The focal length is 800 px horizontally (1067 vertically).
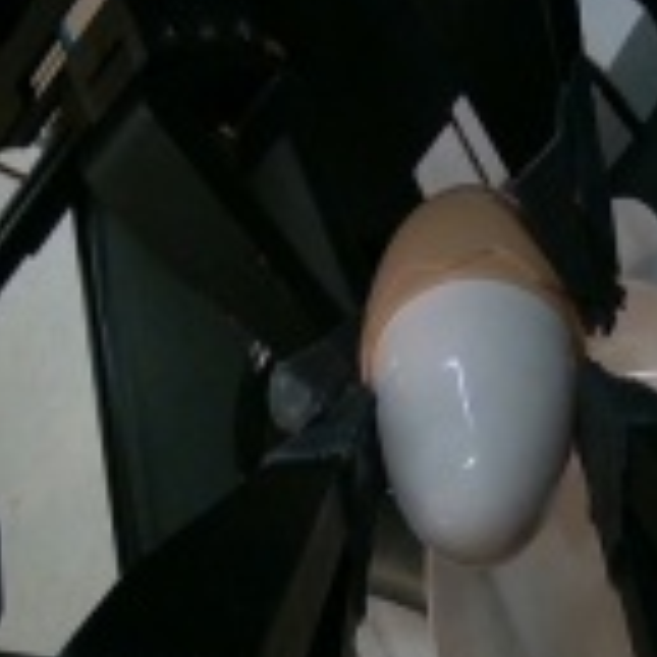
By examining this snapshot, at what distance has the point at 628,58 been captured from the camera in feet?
0.845

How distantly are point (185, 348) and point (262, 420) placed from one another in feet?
0.257

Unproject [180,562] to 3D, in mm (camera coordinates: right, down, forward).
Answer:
(-16, 19, 92)

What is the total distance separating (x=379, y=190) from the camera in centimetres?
36.0

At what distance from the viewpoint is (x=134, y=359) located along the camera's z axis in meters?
0.450

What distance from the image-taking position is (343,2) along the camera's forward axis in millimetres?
404

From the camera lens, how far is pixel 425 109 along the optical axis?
0.353m

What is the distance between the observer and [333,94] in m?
0.395

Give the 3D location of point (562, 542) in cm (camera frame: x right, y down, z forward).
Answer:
(6.8, 4.7, 22.6)

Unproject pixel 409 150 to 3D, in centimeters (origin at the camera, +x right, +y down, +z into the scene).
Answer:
(3.6, -5.9, 35.3)

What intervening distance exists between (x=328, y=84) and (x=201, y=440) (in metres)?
0.145

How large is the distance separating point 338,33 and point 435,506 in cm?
31.2

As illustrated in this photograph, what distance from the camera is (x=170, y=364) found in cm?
42.9

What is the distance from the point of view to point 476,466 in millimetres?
116

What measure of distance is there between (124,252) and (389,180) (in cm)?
18.9

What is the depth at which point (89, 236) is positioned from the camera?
510 millimetres

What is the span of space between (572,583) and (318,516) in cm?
14.5
